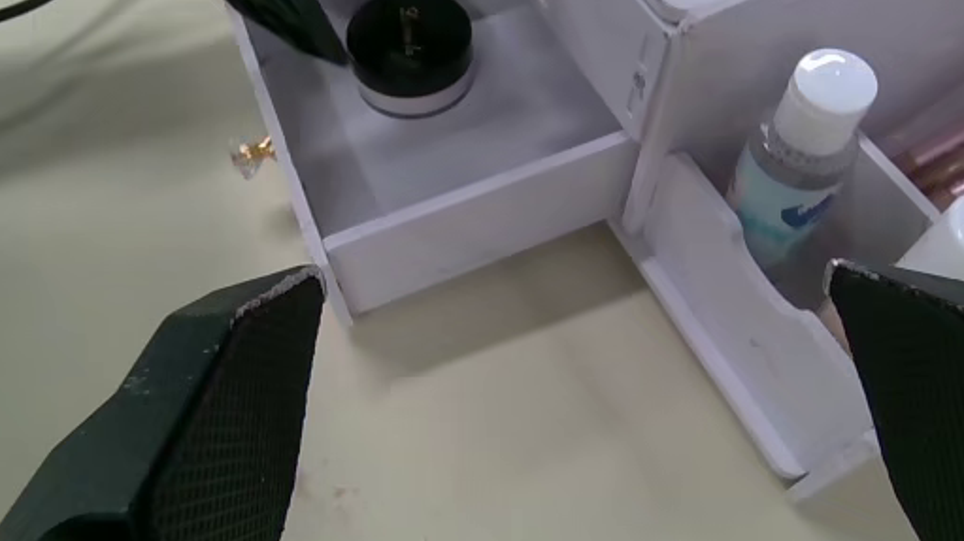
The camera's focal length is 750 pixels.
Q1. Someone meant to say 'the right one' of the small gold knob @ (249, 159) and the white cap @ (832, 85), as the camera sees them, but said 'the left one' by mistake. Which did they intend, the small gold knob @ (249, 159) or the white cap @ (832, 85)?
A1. the white cap

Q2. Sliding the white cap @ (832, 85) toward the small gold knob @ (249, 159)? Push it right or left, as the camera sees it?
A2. left

